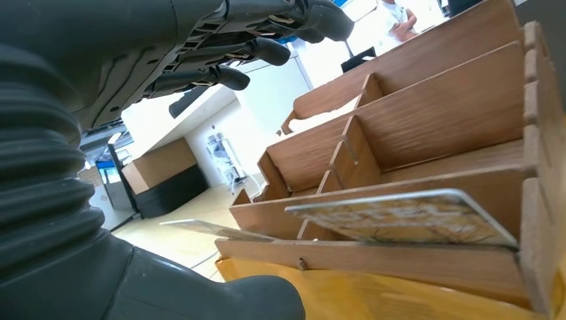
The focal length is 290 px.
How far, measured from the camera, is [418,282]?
10.5 cm

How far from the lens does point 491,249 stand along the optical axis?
0.082 m

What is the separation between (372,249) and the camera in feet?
0.371
